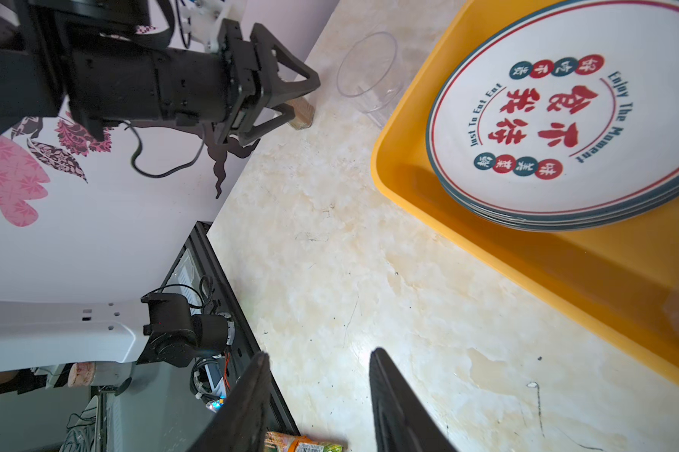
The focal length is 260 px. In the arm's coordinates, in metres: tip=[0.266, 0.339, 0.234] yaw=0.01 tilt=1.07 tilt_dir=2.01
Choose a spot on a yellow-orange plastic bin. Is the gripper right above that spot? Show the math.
Yellow-orange plastic bin: at (607, 273)
Going straight down, the gripper lands at: (453, 354)
Error right in the image ≈ 0.126 m
Error up in the image ≈ 0.053 m
Image right, in the arm's axes = (cos(yaw), sin(yaw)) = (cos(0.01), sin(0.01)) = (1.000, 0.010)
Image up, in the arm's axes = (-sin(yaw), cos(yaw)) = (-0.010, 1.000)
Move = error right × image right + error up × image up = 0.126 × (1.000, 0.010) + 0.053 × (-0.010, 1.000) = (0.125, 0.054) m
Target = tip + move = (0.266, 0.339) + (0.125, 0.054) = (0.391, 0.393) m
Distance to move = √(0.125² + 0.054²) = 0.136 m
Lined up (within 0.02 m)? 0.136 ≥ 0.02, so no
